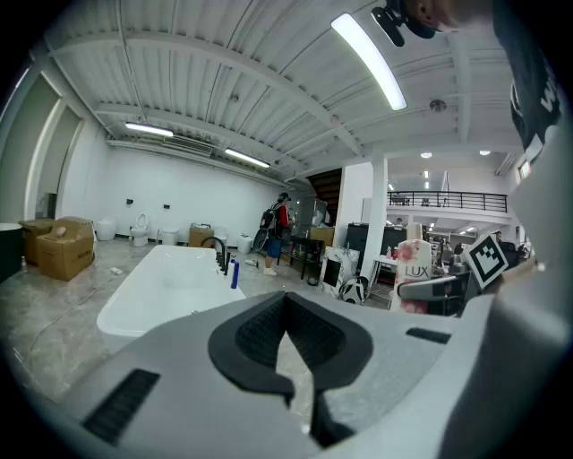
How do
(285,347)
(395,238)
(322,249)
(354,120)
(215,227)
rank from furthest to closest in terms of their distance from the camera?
(215,227) > (322,249) > (395,238) > (354,120) > (285,347)

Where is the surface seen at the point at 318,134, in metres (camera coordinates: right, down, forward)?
(0.603, -1.790, 2.212)

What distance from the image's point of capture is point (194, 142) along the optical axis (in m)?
2.519

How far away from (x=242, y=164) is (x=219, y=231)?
7.482 feet

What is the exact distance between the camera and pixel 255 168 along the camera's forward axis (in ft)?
14.054

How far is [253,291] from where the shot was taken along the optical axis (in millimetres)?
1855

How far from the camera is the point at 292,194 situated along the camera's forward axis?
5334 mm

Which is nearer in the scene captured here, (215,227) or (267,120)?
(267,120)

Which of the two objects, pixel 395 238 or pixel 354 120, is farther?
pixel 395 238

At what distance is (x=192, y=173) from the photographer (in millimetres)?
3242

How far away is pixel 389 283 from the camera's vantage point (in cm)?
245.6

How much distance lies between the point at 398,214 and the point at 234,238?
709.6 centimetres

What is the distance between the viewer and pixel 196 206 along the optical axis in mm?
3443

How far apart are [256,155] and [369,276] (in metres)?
3.842

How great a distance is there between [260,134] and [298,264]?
320.1 cm

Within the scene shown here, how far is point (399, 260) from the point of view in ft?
0.661

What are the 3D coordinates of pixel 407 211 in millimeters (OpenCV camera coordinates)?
(5842, -851, 5190)

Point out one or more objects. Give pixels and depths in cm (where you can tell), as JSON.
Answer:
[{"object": "bathtub", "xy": [133, 310]}, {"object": "person", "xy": [279, 229], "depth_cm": 253.6}]
